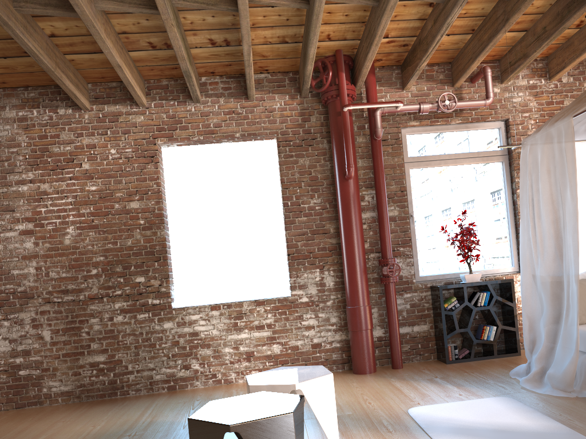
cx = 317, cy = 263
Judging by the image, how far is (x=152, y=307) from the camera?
17.8ft

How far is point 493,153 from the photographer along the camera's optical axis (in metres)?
5.92

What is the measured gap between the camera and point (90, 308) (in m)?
5.36

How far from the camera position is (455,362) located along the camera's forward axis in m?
5.43

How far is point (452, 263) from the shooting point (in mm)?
5858

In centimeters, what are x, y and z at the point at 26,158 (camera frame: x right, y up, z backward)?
(-308, 111, -533)

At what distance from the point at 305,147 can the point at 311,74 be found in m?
0.82

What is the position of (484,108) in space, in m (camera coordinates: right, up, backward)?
(1.92, 1.79, -5.84)

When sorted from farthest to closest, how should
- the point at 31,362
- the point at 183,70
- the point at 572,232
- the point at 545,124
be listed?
the point at 31,362 → the point at 183,70 → the point at 545,124 → the point at 572,232

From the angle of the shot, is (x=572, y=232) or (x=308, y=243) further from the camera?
(x=308, y=243)

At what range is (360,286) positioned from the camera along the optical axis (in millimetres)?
5339

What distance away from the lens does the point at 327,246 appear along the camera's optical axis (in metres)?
5.63

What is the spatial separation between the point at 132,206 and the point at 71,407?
2152 mm

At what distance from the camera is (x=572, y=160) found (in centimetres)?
377

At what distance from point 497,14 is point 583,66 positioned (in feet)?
6.57

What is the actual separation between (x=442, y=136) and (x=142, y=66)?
3.37 metres

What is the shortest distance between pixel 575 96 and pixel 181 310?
5.17 m

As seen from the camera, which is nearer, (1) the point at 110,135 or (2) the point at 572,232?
(2) the point at 572,232

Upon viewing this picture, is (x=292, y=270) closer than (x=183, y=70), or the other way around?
(x=183, y=70)

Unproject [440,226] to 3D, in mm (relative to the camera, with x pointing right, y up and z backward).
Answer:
(1416, 424, -5855)

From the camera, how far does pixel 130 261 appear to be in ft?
17.8

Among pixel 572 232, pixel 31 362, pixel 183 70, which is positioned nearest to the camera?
pixel 572 232

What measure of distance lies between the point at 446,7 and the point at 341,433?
358cm
